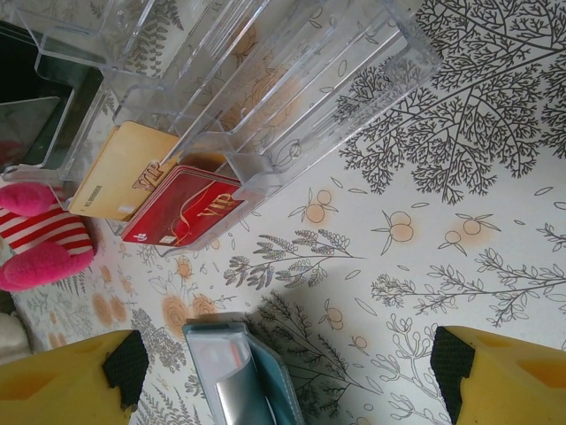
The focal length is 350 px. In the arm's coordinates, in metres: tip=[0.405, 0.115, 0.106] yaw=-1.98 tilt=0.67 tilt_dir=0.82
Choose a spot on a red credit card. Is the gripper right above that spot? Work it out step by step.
Red credit card: at (193, 198)
Going straight down, the gripper lands at: (404, 249)
Gap right in the image ≈ -0.107 m
Gap up in the image ≈ 0.020 m
Image right, in the arm's axes = (cos(yaw), sin(yaw)) = (cos(-1.98), sin(-1.98)) = (-0.398, -0.917)
Image up, in the arm's axes = (-sin(yaw), cos(yaw)) = (0.917, -0.398)
Move = gap right × image right + gap up × image up = -0.107 × (-0.398, -0.917) + 0.020 × (0.917, -0.398) = (0.061, 0.090) m
New position = tip + move = (0.405, 0.115) + (0.061, 0.090) = (0.466, 0.205) m
Length of the move = √(0.061² + 0.090²) = 0.109 m
Lined up (within 0.02 m)? 0.109 ≥ 0.02, so no
